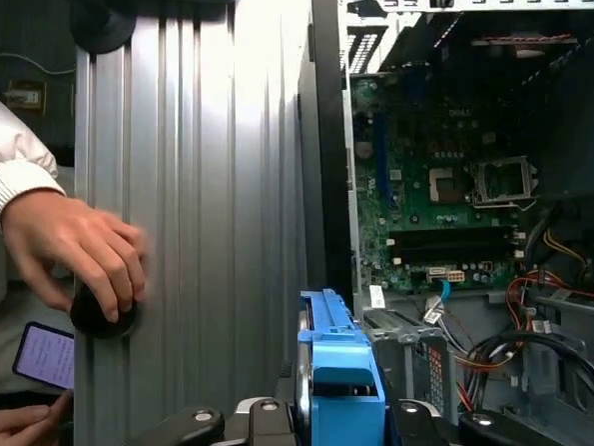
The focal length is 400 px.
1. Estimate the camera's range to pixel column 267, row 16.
~0.468 metres.
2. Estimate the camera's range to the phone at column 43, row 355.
~0.574 metres.
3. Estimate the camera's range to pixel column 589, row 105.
~0.357 metres.
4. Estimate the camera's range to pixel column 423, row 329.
~0.303 metres.
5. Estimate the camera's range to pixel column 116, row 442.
~0.435 metres.
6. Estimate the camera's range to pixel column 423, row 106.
~0.452 metres.
